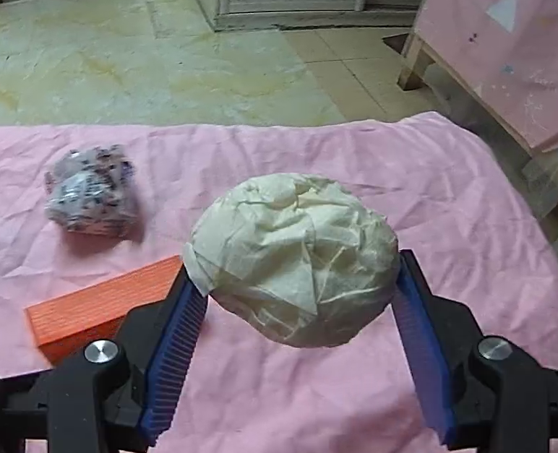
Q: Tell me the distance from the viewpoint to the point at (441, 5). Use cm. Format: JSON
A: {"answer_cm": 141.8}
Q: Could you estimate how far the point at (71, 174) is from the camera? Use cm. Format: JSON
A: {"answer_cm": 26.0}
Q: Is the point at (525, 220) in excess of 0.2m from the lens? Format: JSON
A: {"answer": true}
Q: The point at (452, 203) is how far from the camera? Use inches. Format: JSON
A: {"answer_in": 12.4}
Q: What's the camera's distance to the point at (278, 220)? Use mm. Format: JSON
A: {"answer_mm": 97}
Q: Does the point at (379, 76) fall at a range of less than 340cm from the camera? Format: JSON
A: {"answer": true}
